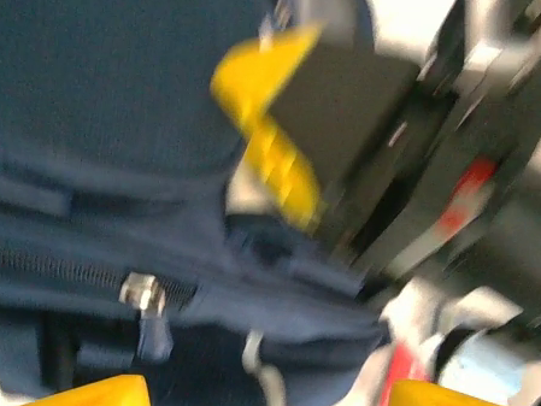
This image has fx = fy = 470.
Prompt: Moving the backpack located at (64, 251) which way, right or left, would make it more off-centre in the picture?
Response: Left

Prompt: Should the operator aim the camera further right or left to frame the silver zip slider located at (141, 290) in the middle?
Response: Left

